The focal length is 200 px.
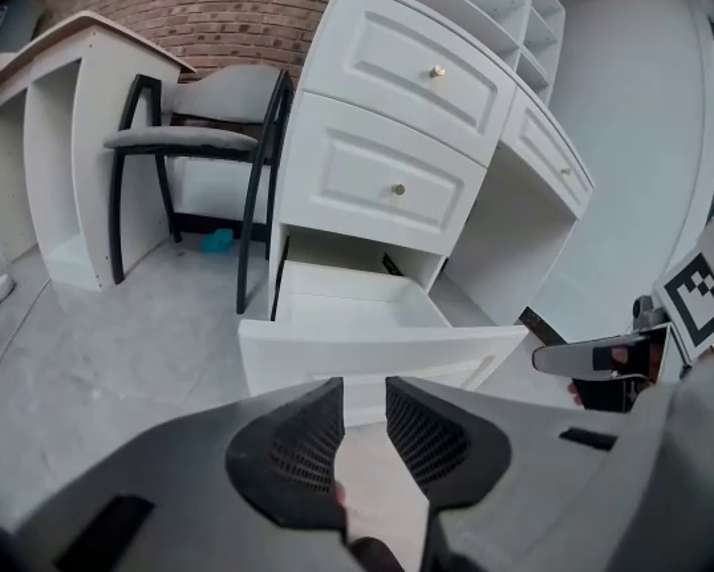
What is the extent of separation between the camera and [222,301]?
535mm

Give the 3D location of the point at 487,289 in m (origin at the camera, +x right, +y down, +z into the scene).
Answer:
(0.680, 0.024, 0.932)

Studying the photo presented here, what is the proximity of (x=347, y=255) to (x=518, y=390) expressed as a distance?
80.2 cm

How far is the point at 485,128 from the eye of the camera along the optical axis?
0.954 feet

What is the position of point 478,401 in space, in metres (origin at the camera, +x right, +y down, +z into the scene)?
(0.051, 0.049, 0.070)

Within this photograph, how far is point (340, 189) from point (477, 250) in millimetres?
973

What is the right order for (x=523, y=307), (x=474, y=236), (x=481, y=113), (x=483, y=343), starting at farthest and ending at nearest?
(x=474, y=236) > (x=523, y=307) > (x=481, y=113) > (x=483, y=343)

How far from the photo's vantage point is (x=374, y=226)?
372 millimetres

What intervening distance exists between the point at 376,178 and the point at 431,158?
4.49 inches

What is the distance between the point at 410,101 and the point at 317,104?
153 millimetres

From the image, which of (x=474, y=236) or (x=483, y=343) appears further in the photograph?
(x=474, y=236)

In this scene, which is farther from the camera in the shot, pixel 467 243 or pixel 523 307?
pixel 467 243

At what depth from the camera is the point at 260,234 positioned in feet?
2.93

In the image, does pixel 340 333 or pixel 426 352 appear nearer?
pixel 340 333

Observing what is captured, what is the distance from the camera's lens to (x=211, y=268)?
2.106ft

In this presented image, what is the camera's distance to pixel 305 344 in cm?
15.8

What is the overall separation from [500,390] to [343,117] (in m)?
0.83

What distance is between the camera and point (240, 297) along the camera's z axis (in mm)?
507

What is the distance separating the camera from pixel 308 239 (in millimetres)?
792

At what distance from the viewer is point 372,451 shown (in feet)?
1.06

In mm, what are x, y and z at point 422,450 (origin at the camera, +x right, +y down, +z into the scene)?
(31, 81, 80)

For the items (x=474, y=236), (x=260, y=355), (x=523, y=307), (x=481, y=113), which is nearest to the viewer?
(x=260, y=355)

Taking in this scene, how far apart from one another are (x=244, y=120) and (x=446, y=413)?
36.76 inches
